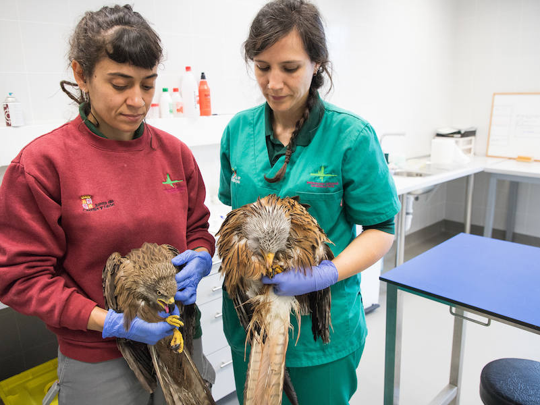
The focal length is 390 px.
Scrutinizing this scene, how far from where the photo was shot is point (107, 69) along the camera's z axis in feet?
3.73

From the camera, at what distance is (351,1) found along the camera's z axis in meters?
3.90

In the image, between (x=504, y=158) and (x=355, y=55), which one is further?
(x=504, y=158)

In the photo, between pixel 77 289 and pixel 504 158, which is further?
pixel 504 158

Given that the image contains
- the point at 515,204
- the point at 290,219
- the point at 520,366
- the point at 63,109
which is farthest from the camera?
the point at 515,204

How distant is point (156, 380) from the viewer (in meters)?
1.22

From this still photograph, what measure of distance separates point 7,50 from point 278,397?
7.44 feet

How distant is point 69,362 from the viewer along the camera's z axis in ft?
3.97

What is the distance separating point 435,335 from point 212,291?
2.13 m

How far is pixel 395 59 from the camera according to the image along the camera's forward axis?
14.9 ft

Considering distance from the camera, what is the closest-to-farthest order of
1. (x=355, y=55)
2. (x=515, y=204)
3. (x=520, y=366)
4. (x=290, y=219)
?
(x=290, y=219), (x=520, y=366), (x=355, y=55), (x=515, y=204)

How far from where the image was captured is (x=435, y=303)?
12.7 ft

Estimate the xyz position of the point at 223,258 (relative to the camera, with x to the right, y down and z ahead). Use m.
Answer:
(-0.14, 0.17, 1.16)

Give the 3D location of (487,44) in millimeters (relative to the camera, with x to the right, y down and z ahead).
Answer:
(2801, -2036, 5027)

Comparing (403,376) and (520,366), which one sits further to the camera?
(403,376)

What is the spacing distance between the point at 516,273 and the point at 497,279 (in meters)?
0.15

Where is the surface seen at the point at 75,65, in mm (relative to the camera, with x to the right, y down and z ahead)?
(-581, -409, 1190)

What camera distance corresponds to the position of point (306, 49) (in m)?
1.25

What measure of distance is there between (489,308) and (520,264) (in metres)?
0.57

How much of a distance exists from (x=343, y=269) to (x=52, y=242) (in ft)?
2.83

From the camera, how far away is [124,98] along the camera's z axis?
117cm

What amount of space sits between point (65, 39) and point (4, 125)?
0.61 meters

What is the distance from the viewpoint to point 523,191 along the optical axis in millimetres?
4977
